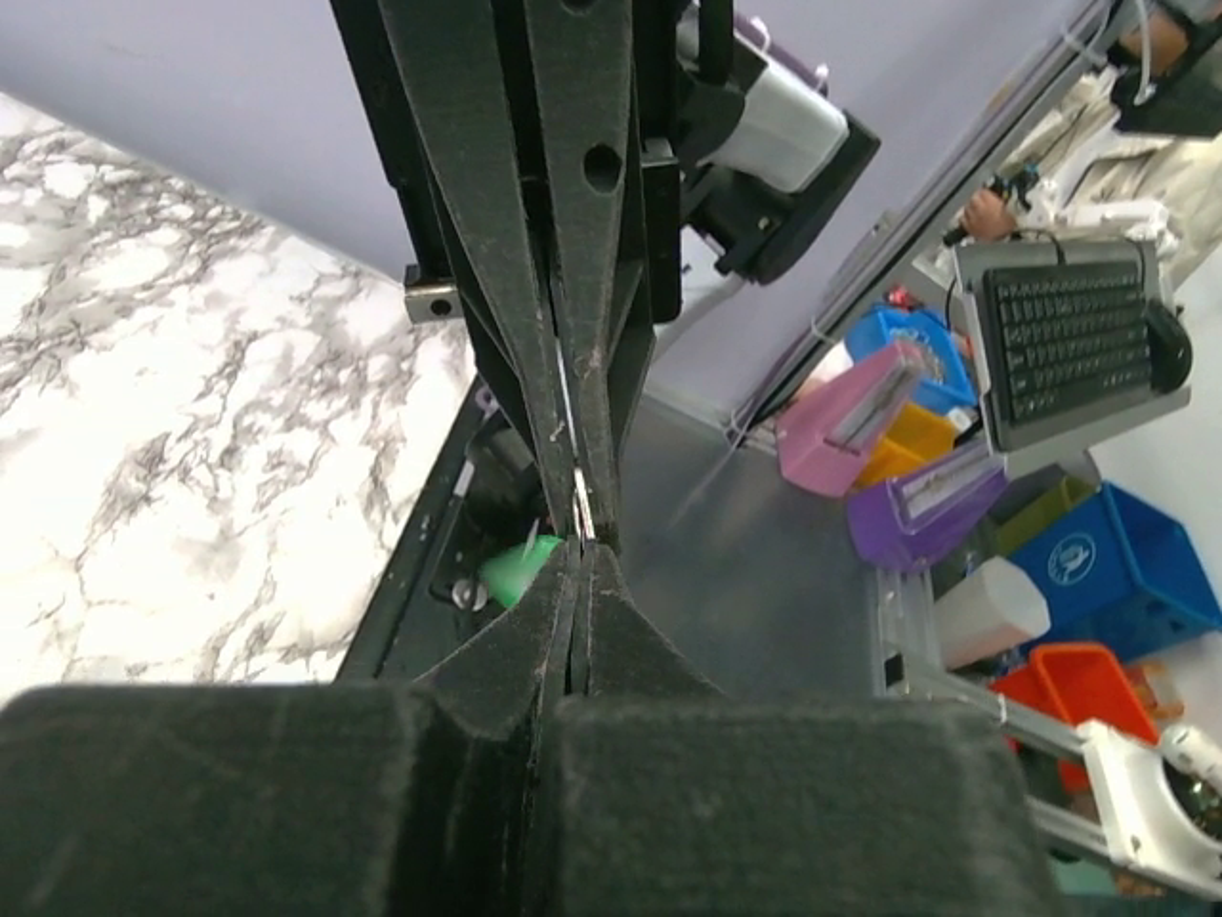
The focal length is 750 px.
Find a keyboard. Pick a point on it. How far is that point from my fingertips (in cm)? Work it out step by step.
Where the fingertips would meet: at (583, 562), depth ~ 14.9 cm
Keyboard: at (1062, 325), depth ~ 64.8 cm
Ahead = object depth - fingertip depth = 64.8 - 14.9 = 49.9 cm
Right of the fingertips ~ 39.7 cm
Down from the fingertips ~ -14.3 cm
Straight-line distance = sqrt(ahead**2 + right**2 + down**2) = sqrt(49.9**2 + 39.7**2 + (-14.3)**2) = 65.3 cm
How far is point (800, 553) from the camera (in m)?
0.875
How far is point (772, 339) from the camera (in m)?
0.864
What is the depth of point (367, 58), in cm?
15.7
